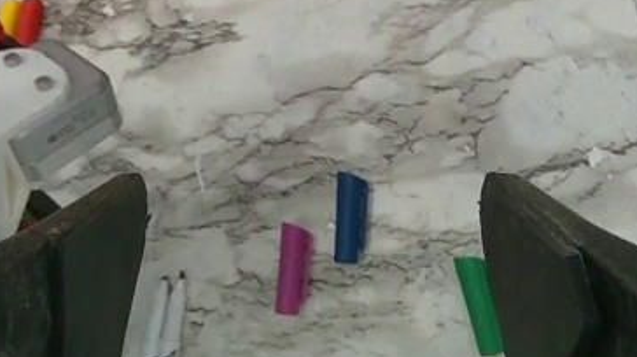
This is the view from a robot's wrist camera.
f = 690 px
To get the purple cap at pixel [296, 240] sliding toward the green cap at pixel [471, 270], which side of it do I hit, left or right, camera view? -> left
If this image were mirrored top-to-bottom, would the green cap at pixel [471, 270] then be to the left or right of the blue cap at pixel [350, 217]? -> right
